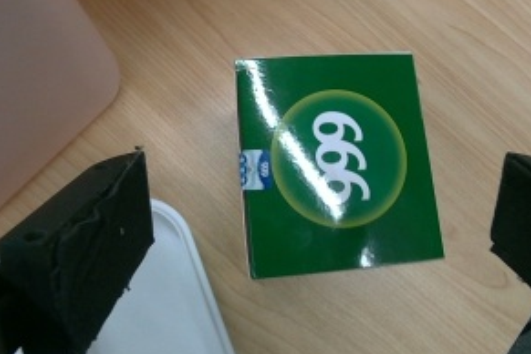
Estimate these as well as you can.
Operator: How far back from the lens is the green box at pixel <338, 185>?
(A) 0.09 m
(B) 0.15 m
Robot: (B) 0.15 m
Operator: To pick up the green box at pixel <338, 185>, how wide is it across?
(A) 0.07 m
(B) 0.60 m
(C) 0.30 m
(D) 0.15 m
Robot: (A) 0.07 m
